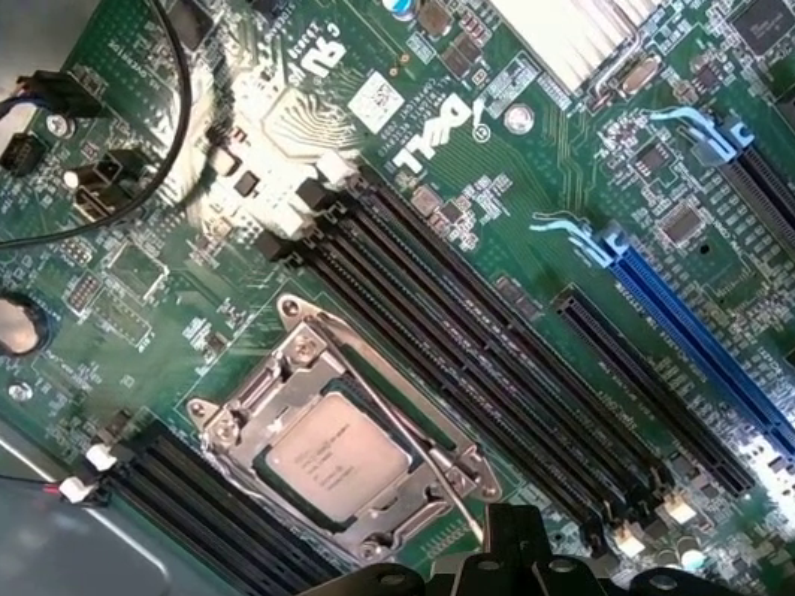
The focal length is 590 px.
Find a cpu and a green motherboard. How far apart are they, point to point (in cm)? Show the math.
Cpu: pixel (328, 456), depth ≈ 20.5 cm
Green motherboard: pixel (481, 223), depth ≈ 17.8 cm
Offset across the image ≈ 9.1 cm
Depth offset = 20.5 - 17.8 = 2.7 cm
Distance = sqrt(offset across the image^2 + depth offset^2) = sqrt(9.1^2 + 2.7^2) = 9.5 cm
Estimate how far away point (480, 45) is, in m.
0.161
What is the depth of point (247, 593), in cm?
24.0
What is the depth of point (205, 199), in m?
0.184
